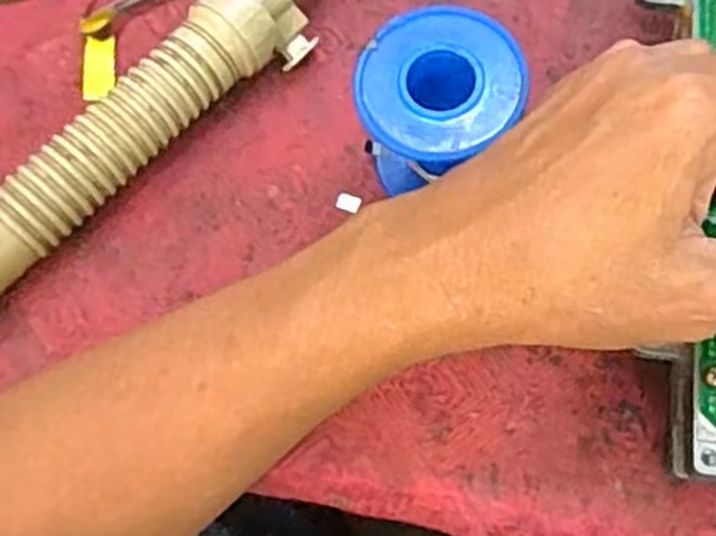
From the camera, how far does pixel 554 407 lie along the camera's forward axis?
0.303 meters

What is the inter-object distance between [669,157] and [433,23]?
3.70 inches

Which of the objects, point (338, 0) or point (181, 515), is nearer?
point (181, 515)

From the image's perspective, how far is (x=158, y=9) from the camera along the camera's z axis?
36.1cm

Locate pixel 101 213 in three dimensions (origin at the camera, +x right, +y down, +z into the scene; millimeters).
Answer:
(-90, -20, 330)

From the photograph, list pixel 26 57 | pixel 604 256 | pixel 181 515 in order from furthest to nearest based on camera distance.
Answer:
pixel 26 57 → pixel 181 515 → pixel 604 256

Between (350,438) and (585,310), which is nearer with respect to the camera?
(585,310)

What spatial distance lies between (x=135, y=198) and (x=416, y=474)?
5.52 inches

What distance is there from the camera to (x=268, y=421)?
254 millimetres

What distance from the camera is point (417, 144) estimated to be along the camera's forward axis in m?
0.272

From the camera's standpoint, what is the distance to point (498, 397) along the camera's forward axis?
304 millimetres

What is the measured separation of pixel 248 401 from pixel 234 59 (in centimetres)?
13.7

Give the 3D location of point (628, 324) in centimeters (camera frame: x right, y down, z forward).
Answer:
(7.3, 1.5, 23.7)

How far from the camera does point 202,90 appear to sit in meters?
0.326

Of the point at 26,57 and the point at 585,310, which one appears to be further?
the point at 26,57

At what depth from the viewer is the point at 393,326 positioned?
0.786 ft

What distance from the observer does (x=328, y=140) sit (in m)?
0.339

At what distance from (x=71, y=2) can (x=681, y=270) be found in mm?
255

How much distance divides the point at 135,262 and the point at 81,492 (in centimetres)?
9.3

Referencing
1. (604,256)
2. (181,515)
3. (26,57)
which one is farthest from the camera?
(26,57)

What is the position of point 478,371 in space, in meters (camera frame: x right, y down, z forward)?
(0.042, 0.035, 0.307)

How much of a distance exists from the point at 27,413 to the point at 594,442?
17.5cm

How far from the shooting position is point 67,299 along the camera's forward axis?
32.3 centimetres
